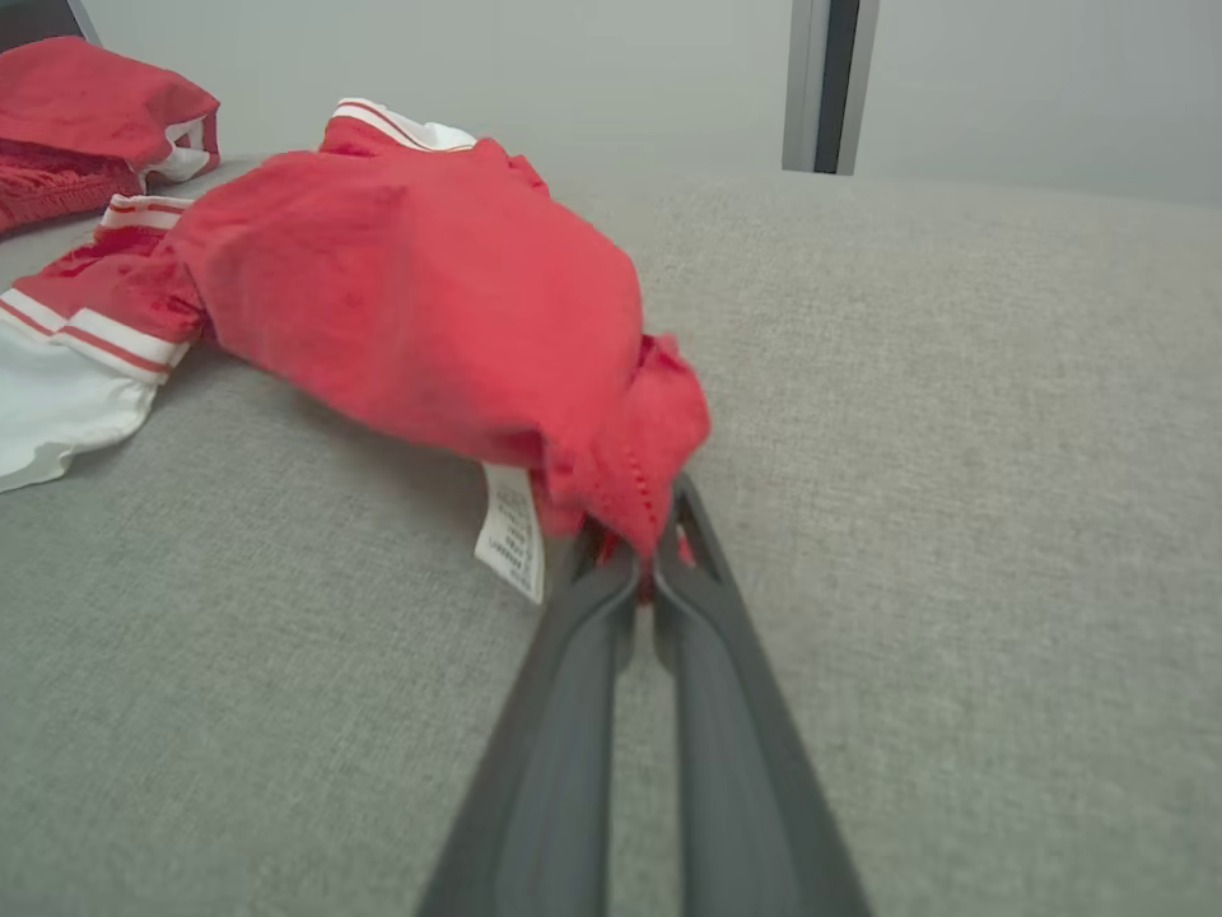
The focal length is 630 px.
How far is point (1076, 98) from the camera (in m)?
0.546
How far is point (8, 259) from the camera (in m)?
0.362
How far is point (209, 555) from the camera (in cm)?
18.1
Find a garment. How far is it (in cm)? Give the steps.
Location: (79, 125)
Edges: (20, 48), (71, 213)
Apparent size = √((71 - 20)² + (213 - 48)²) = 173 px
Real size ≈ 10.8 cm
Depth = focal length × real size / apparent size = 630 × 10.8 / 173 = 39.3 cm
